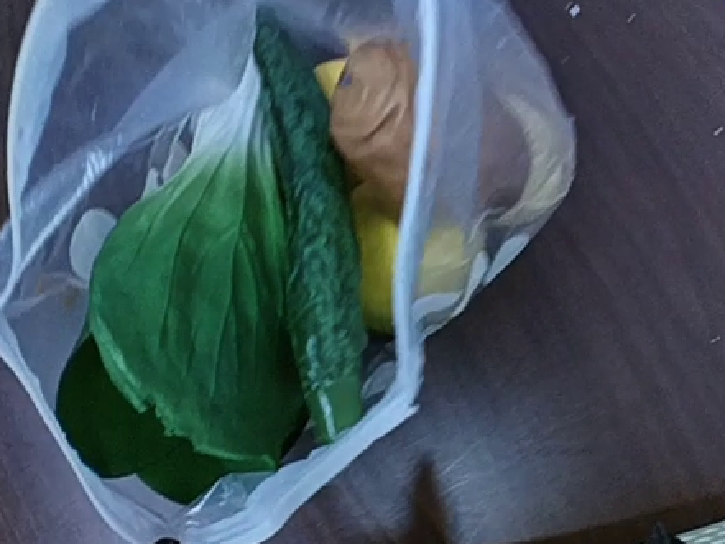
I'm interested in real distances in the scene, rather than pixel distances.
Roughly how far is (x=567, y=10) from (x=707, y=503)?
347 millimetres

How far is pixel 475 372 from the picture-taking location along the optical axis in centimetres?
28.2

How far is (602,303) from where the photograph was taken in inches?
11.50

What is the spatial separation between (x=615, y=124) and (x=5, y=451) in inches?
16.87

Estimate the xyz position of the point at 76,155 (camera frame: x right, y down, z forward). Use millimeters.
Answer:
(-67, -27, 117)

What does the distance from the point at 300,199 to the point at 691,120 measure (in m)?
0.29

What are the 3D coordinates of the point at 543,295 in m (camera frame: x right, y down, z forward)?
(0.099, 0.013, 0.294)

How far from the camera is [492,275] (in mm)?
283

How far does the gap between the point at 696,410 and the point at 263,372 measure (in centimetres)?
24.4

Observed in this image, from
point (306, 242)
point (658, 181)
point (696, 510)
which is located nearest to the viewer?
point (306, 242)

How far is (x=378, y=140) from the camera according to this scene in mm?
201

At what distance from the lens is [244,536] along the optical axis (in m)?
0.17

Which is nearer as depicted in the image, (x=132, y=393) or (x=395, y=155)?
(x=132, y=393)

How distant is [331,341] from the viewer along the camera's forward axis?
7.06 inches

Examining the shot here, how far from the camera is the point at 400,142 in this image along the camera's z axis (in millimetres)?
199

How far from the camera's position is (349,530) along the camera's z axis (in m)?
0.26

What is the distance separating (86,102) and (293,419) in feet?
0.40

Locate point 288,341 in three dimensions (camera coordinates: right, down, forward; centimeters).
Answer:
(-2.6, 2.4, 19.1)

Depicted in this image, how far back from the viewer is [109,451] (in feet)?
0.54

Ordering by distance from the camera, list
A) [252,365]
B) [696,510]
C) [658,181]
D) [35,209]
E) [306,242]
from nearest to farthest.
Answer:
[35,209], [252,365], [306,242], [696,510], [658,181]

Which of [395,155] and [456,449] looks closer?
[395,155]

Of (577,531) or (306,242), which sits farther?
(577,531)

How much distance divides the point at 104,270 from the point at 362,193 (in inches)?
4.16
